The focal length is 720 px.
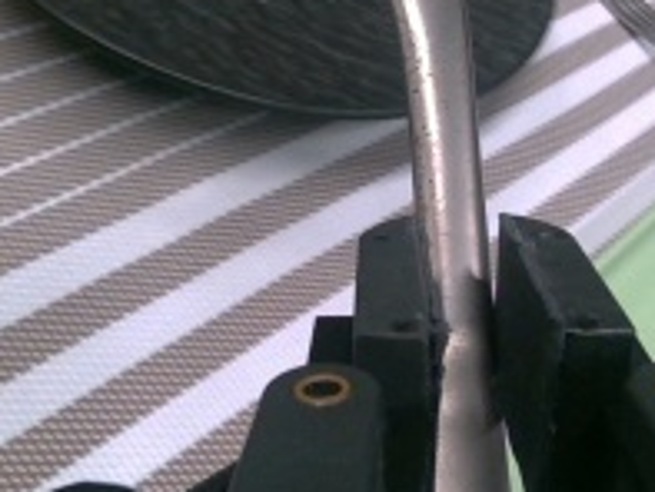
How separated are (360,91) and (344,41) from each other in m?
0.027

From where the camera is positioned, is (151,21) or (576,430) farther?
(151,21)

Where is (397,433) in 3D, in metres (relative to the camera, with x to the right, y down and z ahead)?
(0.008, 0.021, 0.079)

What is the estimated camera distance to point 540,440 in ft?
0.260

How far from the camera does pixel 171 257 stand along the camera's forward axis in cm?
18.4

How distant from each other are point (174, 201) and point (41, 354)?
5.1 cm

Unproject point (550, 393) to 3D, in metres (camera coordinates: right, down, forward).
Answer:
(0.025, 0.016, 0.077)

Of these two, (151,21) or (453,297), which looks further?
(151,21)

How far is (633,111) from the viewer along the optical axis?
268 mm

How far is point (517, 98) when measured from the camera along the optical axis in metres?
0.252

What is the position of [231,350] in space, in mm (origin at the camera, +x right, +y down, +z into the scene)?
(-23, 25, 176)

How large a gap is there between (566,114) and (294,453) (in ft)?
0.728

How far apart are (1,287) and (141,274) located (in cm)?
3.0

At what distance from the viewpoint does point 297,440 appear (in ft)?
0.214

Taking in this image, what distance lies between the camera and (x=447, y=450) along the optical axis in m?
0.095

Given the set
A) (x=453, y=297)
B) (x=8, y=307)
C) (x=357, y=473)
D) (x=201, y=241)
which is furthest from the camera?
(x=201, y=241)

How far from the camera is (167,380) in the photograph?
168 millimetres

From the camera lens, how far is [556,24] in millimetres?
281

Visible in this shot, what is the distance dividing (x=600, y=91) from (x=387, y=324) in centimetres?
22.3

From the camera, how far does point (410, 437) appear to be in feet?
0.257

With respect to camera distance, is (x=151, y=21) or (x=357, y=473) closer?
(x=357, y=473)

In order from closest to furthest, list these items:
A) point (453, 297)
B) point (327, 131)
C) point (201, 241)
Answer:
1. point (453, 297)
2. point (201, 241)
3. point (327, 131)

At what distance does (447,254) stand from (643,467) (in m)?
0.051
